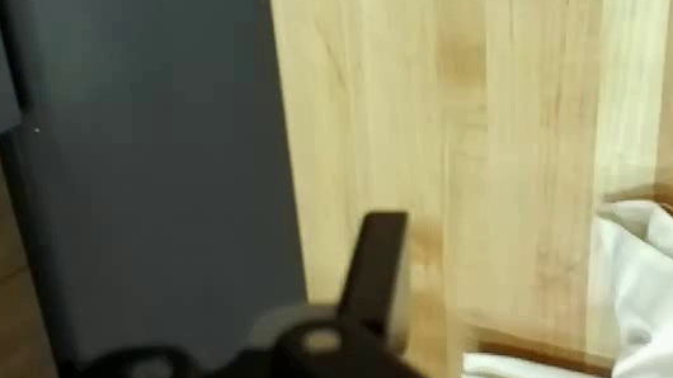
how far apart the spot at (373, 225) and the spot at (179, 368)
(Unit: centimeters) Roughly is fine. Write numbers in words. Answer: Five centimetres
how far apart the spot at (13, 81) and the spot at (175, 182)
(Unit: centimeters) Roughly is fine. Write numbers in words. Answer: Sixty-three centimetres
how far apart the spot at (379, 50) and the spot at (492, 23)
(Unit: centimeters) Roughly is fine. Write numbers in words. Answer: Seven centimetres
Would you say the spot at (175, 182) is behind the spot at (379, 50), depth-wise, from the camera's view? (Y/N) Answer: Y
Out of the spot at (13, 81) and the spot at (373, 225), which one is the farther away? Answer: The spot at (13, 81)
Can you tell if the spot at (386, 341) is more than 8.1 centimetres away from the camera? (Y/N) Answer: Y
